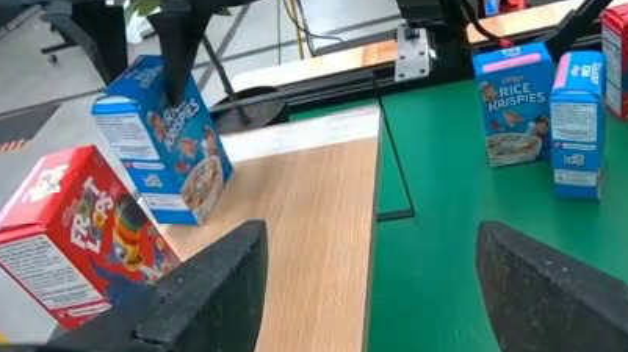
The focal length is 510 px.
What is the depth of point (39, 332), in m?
1.753
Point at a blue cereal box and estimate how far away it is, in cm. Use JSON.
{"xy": [163, 140], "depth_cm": 36.9}
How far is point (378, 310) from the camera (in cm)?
47.1
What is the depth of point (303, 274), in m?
0.336
